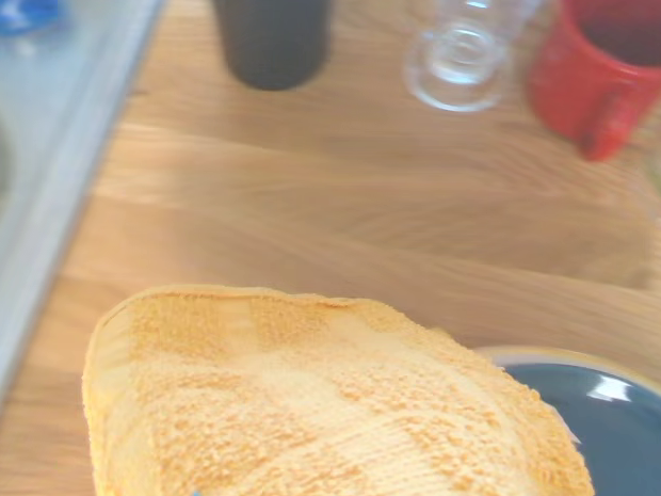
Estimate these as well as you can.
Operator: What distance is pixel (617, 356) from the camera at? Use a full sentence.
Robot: As far as I can tell, pixel (617, 356) is 13.8 inches from the camera.
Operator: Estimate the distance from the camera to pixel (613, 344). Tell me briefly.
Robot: The camera's distance to pixel (613, 344) comes out to 13.9 inches.
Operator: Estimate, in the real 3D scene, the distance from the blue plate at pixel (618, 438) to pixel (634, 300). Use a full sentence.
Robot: The 3D distance between the blue plate at pixel (618, 438) and pixel (634, 300) comes to 3.3 inches.
